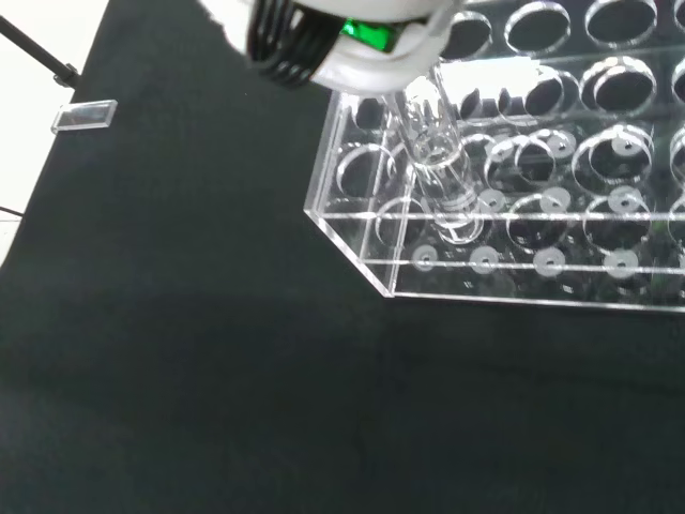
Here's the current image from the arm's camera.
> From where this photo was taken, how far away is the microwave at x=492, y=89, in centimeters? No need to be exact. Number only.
not visible
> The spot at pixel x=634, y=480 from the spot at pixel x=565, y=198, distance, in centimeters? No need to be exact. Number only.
10
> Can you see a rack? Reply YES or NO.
YES
